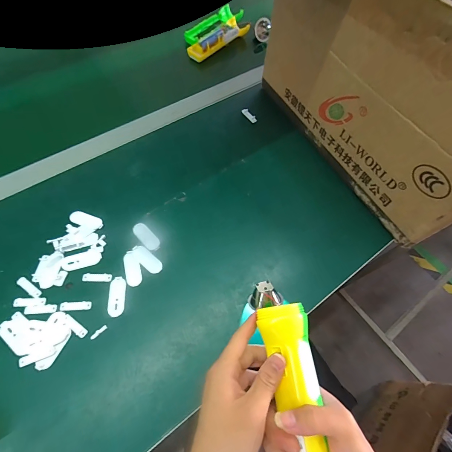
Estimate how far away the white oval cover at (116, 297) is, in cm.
34.4
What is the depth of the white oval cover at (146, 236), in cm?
38.0
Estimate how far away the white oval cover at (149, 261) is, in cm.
36.8
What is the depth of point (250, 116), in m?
0.500
